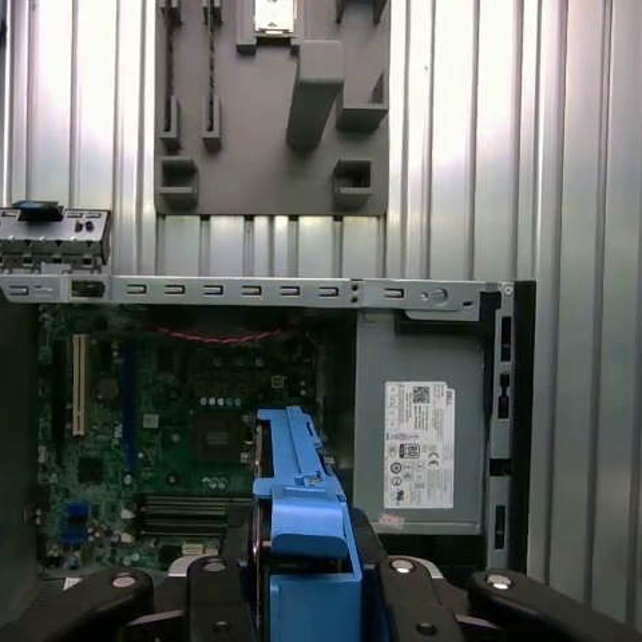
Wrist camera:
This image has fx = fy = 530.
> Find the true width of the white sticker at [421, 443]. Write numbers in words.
four centimetres
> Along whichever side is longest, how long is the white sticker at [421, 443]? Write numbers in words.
eight centimetres
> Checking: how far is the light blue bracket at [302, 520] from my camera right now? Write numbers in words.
twelve centimetres
